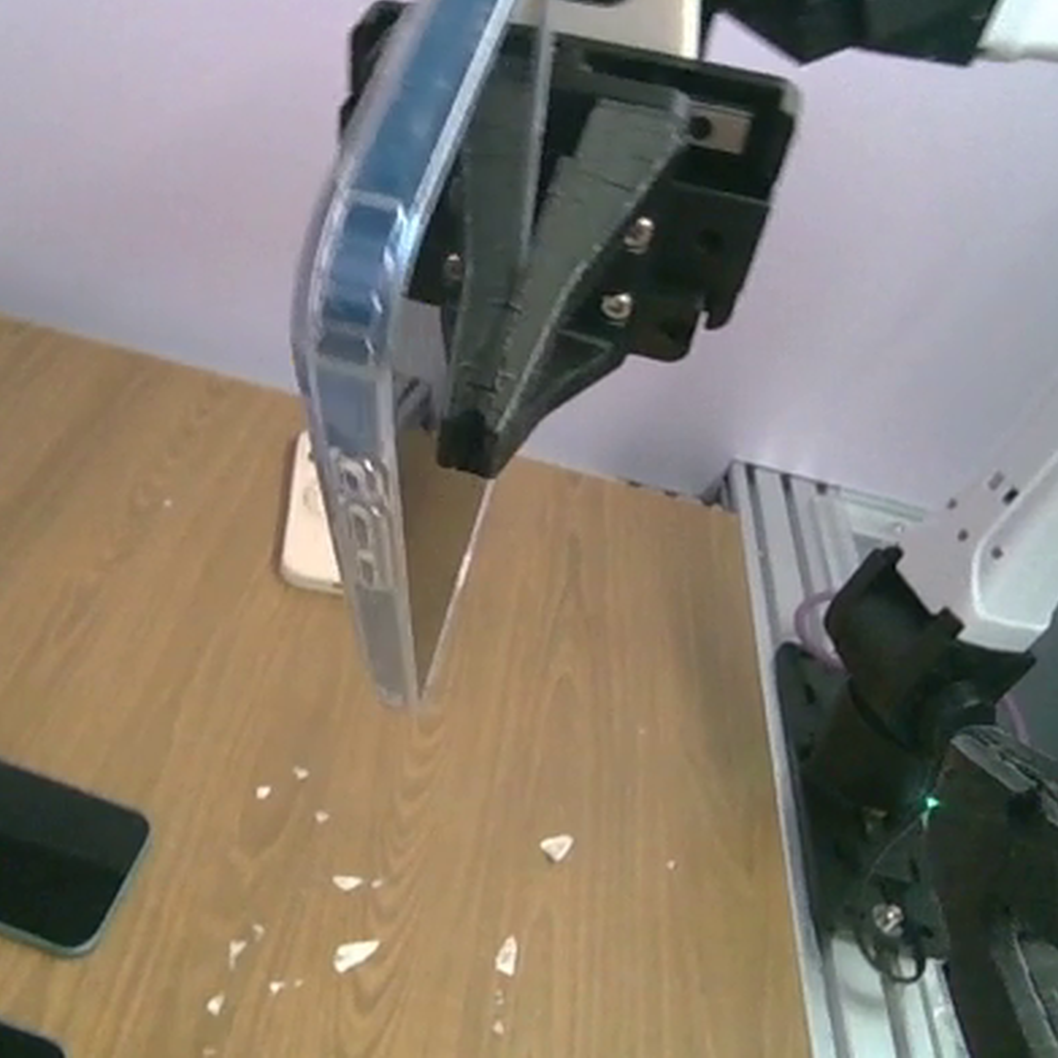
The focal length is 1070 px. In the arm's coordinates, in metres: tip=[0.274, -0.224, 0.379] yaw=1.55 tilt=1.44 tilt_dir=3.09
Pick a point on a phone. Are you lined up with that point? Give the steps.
Phone: at (31, 861)
Spot straight below the gripper: below the picture
Gap right in the picture ≈ -0.104 m
Gap up in the picture ≈ 0.220 m
Picture right, in the arm's axes = (cos(yaw), sin(yaw)) = (cos(1.55), sin(1.55)) = (0.021, 1.000)
Picture up, in the arm's axes = (-sin(yaw), cos(yaw)) = (-1.000, 0.021)
Move = gap right × picture right + gap up × picture up = -0.104 × (0.021, 1.000) + 0.220 × (-1.000, 0.021) = (-0.222, -0.099) m
New position = tip + move = (0.274, -0.224) + (-0.222, -0.099) = (0.052, -0.323) m
Distance to move = √((-0.222)² + (-0.099)²) = 0.243 m
Lined up (within 0.02 m)? 0.243 ≥ 0.02, so no
